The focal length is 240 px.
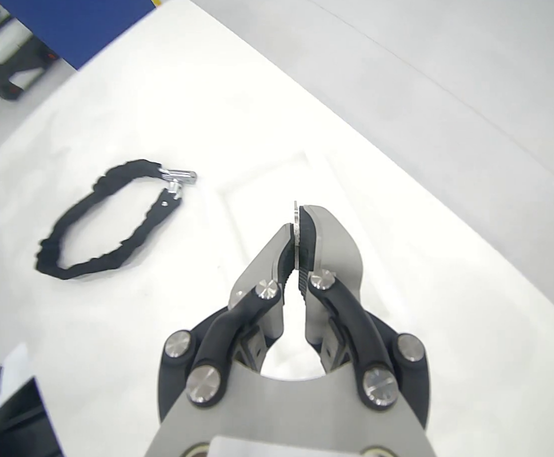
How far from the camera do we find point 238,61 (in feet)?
1.263

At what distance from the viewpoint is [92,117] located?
1.504 ft

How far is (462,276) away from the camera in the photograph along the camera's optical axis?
0.777ft

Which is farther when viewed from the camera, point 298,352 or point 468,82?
point 468,82

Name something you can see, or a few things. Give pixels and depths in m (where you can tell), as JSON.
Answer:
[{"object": "cylinder", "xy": [179, 176], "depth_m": 0.347}, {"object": "thin flat metal key", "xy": [296, 218]}]

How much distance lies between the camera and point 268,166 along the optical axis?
1.069 feet

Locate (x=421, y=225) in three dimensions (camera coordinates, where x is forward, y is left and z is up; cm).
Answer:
(25.8, -16.2, 0.4)

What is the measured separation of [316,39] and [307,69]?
0.204 m

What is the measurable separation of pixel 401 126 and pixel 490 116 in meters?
0.357

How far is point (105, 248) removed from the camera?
1.194 feet

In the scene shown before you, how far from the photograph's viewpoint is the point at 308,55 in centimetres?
118.5

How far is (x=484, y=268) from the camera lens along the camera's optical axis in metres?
0.233

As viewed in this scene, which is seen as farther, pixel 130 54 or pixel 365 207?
pixel 130 54

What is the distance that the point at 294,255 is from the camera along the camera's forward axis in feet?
0.378

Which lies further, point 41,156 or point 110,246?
point 41,156

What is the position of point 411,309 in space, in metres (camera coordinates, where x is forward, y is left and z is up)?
(0.239, -0.139, -0.082)

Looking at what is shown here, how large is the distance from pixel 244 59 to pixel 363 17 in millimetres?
1258

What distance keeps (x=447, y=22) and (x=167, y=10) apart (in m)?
1.332
